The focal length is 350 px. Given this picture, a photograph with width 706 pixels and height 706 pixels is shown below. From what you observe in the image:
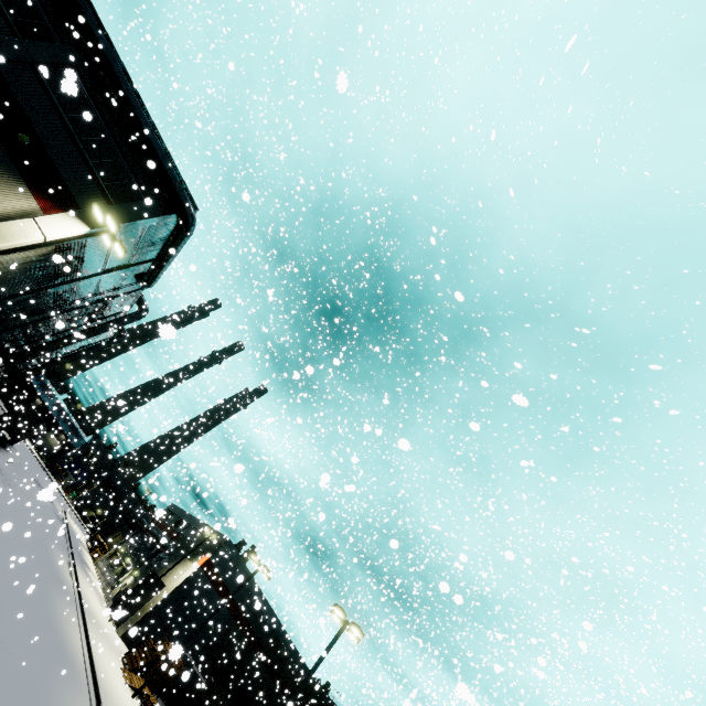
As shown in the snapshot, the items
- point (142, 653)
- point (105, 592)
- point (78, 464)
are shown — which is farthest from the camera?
point (78, 464)

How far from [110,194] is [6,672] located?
64.1ft

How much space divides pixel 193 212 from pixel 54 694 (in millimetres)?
21619

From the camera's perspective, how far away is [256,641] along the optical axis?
122 feet

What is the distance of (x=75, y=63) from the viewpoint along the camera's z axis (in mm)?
17750

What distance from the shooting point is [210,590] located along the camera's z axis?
35188mm

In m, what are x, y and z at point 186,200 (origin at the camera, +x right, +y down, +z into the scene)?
(-9.04, -8.32, 19.22)

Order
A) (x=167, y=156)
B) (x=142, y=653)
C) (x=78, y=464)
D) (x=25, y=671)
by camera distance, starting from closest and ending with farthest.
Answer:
(x=25, y=671) → (x=167, y=156) → (x=142, y=653) → (x=78, y=464)

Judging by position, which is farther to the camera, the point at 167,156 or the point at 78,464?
the point at 78,464

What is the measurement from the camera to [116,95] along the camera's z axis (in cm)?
1802

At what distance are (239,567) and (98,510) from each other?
54.7 metres

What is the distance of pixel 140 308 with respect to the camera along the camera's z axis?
121ft

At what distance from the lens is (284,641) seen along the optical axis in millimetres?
38875

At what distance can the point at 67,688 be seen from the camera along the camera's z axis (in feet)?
47.7

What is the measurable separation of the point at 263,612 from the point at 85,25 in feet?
160

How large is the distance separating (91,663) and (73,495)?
71041 millimetres

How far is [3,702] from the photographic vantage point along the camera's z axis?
9.94 m

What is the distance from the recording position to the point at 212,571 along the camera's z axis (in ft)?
117

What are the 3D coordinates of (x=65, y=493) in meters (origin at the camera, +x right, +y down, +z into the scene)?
(-59.83, 29.29, 73.50)

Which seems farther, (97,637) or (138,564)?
(138,564)

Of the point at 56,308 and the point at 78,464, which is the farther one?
the point at 78,464

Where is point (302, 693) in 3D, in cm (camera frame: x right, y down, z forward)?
(-563, 3814, 3956)

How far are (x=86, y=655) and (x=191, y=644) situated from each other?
18046 mm
